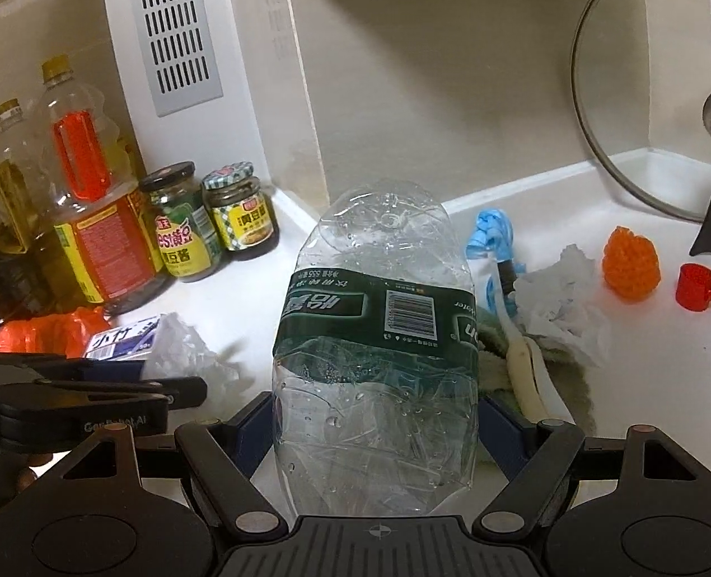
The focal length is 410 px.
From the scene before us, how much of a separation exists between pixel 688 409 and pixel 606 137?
35.0cm

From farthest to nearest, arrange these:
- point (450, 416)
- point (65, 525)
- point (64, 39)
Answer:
point (64, 39) → point (450, 416) → point (65, 525)

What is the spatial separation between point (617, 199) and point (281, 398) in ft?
1.562

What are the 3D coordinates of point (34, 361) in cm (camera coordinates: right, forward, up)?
(-19.8, 19.8, -4.2)

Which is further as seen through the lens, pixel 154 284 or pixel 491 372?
pixel 154 284

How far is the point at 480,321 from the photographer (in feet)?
0.840

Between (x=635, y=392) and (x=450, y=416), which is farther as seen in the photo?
(x=635, y=392)

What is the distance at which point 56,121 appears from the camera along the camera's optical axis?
318 mm

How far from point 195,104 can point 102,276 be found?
0.222 meters

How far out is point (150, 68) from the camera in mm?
392

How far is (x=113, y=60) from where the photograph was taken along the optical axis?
37.1cm

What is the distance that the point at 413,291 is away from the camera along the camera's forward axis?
164 millimetres

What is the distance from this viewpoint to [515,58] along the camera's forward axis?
0.320 m

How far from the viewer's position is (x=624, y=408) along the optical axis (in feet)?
0.671

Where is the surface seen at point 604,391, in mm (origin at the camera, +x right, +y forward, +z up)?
(153, 221, -63)

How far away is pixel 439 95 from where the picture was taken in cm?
30.8

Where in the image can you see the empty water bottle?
(381, 340)

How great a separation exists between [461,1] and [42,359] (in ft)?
1.315
